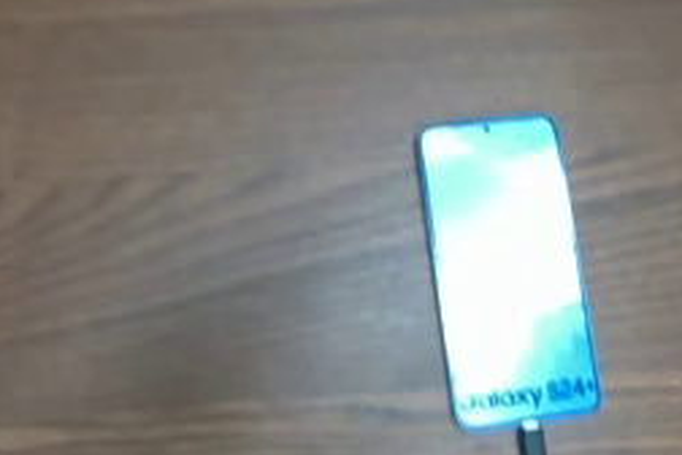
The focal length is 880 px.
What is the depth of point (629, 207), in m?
0.47
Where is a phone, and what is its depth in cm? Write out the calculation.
Location: (496, 188)
Opposite edges: (487, 121), (529, 418)
Size in the image = sqrt((529 - 487)^2 + (418 - 121)^2) = 300 px
True size ≈ 15.6 cm
Depth = focal length * true size / size in the image = 880 * 15.6 / 300 = 45.8 cm
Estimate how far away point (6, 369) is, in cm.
44.0
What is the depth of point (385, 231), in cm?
46.4
